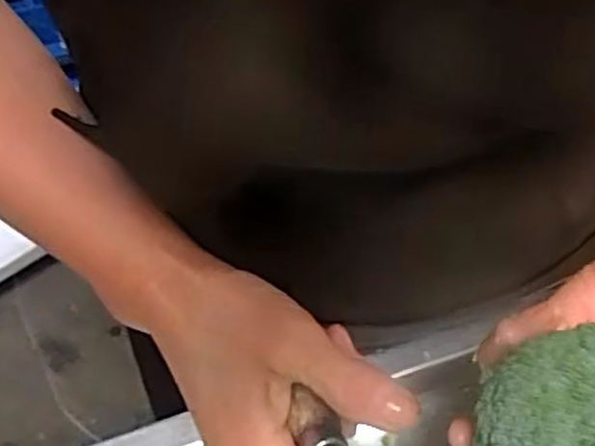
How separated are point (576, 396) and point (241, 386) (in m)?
0.126

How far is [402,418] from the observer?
271 mm

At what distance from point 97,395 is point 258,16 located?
112.5 centimetres

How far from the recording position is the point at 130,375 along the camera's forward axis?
49.58 inches

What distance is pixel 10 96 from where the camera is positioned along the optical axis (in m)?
0.325

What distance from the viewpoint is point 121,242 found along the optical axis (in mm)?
310

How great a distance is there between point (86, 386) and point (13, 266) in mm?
265

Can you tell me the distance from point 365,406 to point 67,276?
1.142 m

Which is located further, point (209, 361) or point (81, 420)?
point (81, 420)

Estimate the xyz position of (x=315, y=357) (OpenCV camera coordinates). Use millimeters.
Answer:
(8, 51, 274)

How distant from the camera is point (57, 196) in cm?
31.8

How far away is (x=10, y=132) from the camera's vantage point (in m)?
0.325

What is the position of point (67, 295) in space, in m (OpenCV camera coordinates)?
(-0.387, 0.124, 1.310)

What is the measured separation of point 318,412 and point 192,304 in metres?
0.067

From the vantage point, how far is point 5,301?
1.363 m

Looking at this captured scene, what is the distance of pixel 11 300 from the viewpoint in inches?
53.71

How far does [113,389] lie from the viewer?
4.106 feet

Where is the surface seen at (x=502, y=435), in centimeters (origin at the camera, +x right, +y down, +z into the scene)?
(7.5, 7.8, 25.1)

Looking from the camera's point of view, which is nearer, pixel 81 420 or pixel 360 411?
pixel 360 411

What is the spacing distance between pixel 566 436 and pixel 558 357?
0.028 metres
